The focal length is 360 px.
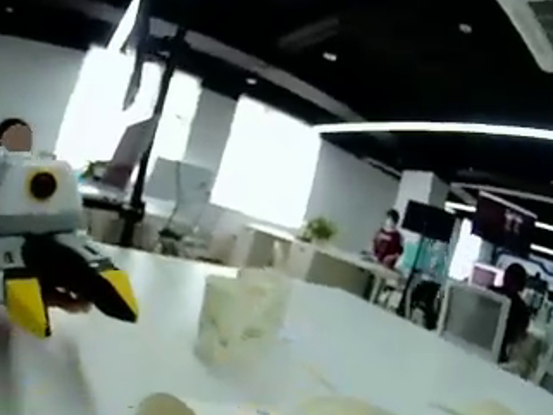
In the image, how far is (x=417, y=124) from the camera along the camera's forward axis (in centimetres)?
407.0

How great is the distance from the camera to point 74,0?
10.012ft

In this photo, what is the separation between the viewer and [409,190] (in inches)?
236.99

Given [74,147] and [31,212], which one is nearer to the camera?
[31,212]

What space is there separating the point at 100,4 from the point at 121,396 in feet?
13.452

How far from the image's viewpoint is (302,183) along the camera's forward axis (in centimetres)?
568.1

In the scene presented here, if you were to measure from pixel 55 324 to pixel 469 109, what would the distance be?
14.979 ft

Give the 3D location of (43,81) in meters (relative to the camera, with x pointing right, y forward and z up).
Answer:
(-2.731, 3.677, 1.689)

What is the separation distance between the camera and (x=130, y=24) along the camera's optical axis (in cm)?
338.3

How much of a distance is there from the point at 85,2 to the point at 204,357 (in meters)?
4.105

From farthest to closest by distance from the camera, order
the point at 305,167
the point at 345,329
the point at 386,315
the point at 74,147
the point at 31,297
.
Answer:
the point at 305,167 → the point at 74,147 → the point at 386,315 → the point at 345,329 → the point at 31,297

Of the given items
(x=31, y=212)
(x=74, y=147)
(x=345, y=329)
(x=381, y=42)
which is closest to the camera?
(x=31, y=212)

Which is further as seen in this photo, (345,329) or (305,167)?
(305,167)

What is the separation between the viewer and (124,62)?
13.598ft

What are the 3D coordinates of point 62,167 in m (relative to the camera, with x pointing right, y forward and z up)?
(-0.166, 0.254, 0.036)

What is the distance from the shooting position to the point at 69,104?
3855 mm

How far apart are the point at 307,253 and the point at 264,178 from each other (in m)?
1.669

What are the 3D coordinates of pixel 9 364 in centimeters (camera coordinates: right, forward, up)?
(-20.1, 20.6, -11.8)

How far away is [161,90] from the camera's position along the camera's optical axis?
1019mm

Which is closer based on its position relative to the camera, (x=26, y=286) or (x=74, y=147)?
(x=26, y=286)

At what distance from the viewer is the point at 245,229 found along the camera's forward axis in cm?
484.6

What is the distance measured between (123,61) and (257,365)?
4681mm

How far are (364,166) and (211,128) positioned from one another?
2855mm
